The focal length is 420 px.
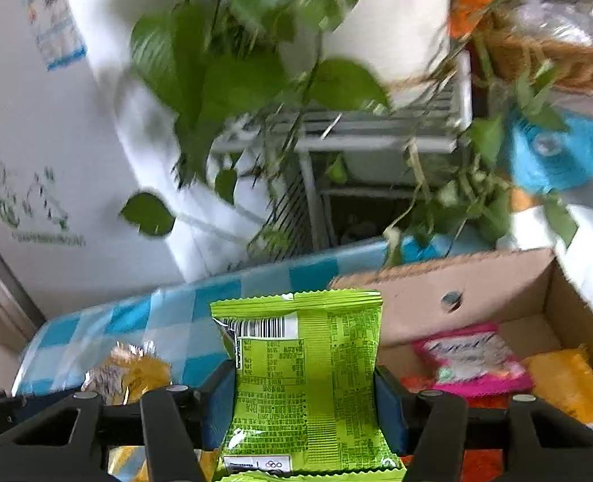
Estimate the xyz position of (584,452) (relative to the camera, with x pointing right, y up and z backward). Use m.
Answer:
(0.050, -0.036, -0.054)

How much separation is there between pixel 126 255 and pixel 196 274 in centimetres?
9.1

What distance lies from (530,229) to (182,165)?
0.377 metres

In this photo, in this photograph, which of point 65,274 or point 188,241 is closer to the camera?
point 188,241

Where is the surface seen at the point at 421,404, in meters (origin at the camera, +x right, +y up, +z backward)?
(0.029, -0.038, -0.091)

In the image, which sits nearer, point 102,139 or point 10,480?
point 10,480

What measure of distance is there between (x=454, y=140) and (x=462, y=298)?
0.122m

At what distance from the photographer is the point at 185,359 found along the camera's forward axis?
38.7 cm

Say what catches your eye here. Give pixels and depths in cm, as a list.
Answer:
- white pot (386,6): 29.7 cm

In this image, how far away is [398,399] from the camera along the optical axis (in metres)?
0.097

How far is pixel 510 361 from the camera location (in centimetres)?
25.4

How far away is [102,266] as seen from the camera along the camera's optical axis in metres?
0.530

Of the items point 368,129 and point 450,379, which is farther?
point 368,129

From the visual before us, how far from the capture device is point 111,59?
13.39 inches

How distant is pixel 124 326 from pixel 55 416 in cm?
40.6

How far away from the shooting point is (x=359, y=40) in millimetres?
310

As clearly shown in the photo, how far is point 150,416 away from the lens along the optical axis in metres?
0.078

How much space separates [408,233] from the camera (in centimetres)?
37.0
